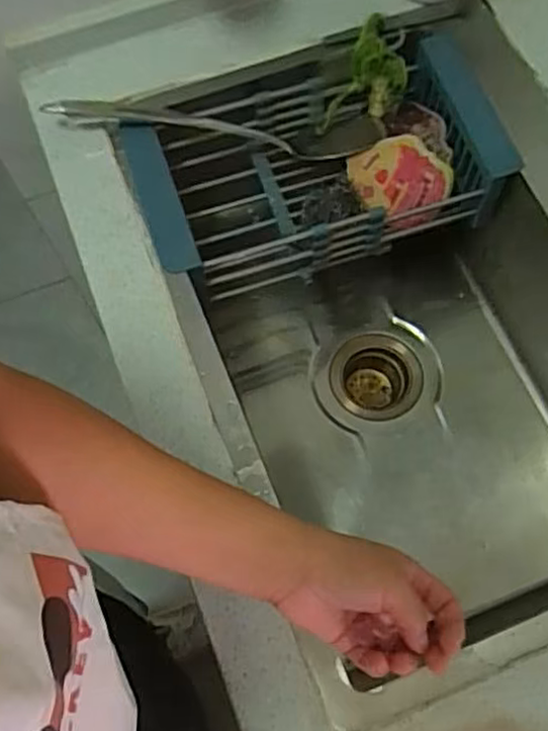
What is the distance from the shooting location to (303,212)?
760 millimetres

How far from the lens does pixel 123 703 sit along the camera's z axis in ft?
1.195

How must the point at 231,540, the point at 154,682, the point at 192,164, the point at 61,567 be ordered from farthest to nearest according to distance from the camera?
the point at 192,164, the point at 154,682, the point at 231,540, the point at 61,567

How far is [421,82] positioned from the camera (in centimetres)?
80.9

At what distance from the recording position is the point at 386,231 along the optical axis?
0.736 meters

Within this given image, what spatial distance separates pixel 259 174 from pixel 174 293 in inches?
8.46

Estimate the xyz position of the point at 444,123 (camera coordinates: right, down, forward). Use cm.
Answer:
(18.8, -26.5, 75.4)

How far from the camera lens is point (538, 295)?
2.599 feet

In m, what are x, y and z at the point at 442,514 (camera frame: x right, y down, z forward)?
(0.189, 0.167, 0.741)

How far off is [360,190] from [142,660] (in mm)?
522

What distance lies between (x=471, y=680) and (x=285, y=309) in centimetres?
54.8

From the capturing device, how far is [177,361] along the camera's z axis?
608 millimetres

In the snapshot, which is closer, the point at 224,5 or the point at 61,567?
the point at 61,567

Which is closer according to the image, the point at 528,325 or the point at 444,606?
the point at 444,606

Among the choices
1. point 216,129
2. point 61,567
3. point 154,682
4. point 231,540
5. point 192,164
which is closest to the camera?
point 61,567

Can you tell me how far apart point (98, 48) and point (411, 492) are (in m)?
0.593

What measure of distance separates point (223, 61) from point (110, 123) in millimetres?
145

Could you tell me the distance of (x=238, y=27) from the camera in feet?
2.536

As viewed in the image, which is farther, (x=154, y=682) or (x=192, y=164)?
(x=192, y=164)

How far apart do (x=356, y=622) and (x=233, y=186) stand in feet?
1.738

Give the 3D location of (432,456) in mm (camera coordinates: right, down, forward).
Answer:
(181, 104, 758)

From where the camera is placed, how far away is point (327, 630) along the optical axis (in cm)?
41.6

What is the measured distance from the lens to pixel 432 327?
39.25 inches
